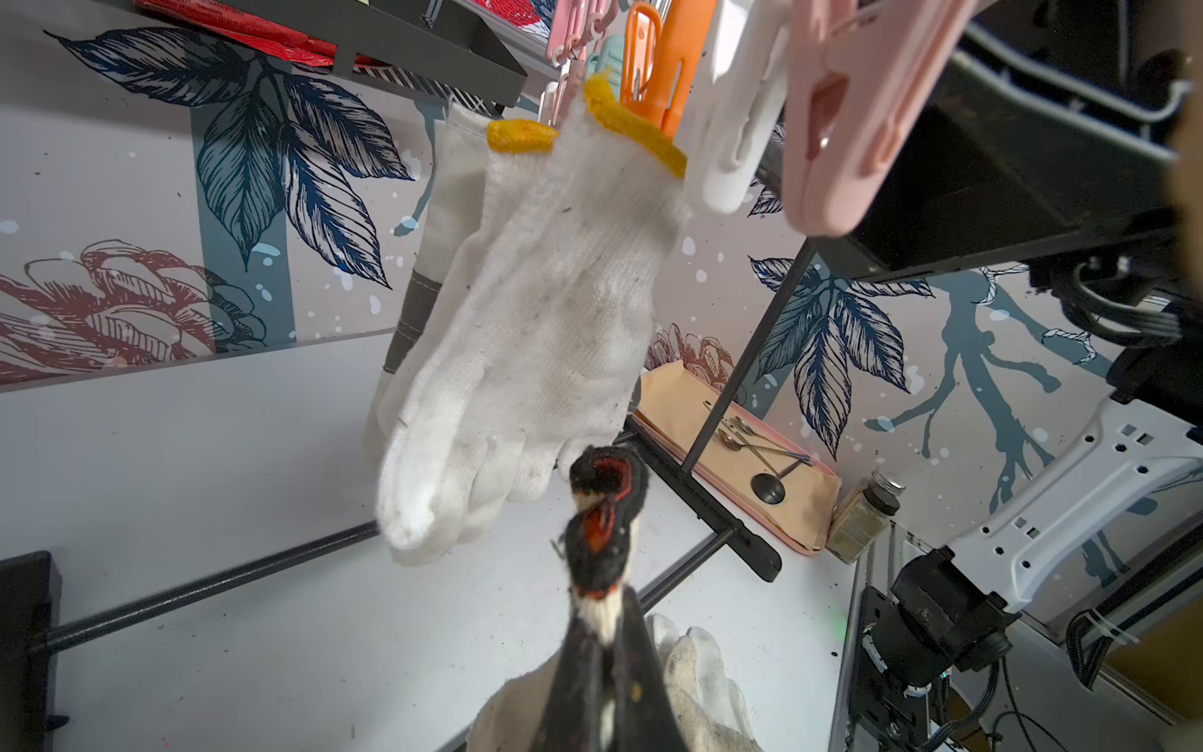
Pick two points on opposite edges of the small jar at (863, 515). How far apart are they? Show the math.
Physical span: about 12.8 cm
Opposite edges: (830, 551), (895, 482)
Span in pixels = sqrt((895 - 830)^2 + (551 - 482)^2) = 95 px
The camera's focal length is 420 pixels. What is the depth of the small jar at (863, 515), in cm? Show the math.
Distance from the camera = focal length * physical span / span in pixels = 420 * 12.8 / 95 = 56.6 cm
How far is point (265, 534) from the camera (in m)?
0.35
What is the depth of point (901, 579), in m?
0.45
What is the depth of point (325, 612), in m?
0.33
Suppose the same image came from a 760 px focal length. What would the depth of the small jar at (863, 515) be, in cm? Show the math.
Distance from the camera = focal length * physical span / span in pixels = 760 * 12.8 / 95 = 102.4 cm
